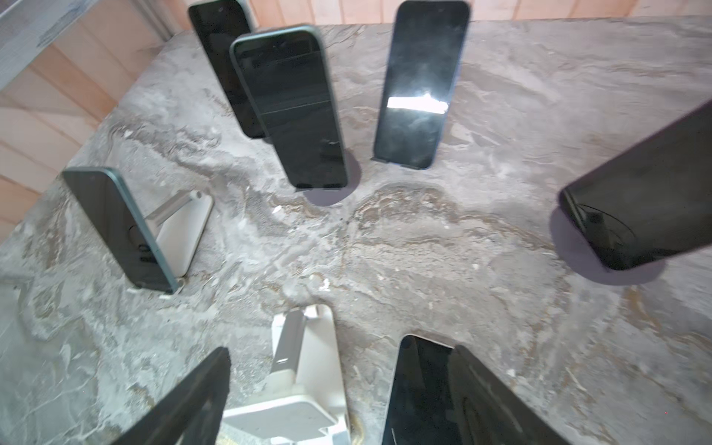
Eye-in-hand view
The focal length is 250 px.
> In which direction and by how much should the end effector translate sideways to align with the white stand at (297,410) in m?
Left by 0.024 m.
> How far above or below the gripper's pointing line is the white stand at (297,410) in the wrist camera image in m?
Down by 0.086 m.
> Should the end effector go left or right so it's aligned with the grey round-based phone stand at (574,251)?
Right.
> How far should the end effector advance along its axis to be level with the white stand at (297,410) in m?
0.028 m.
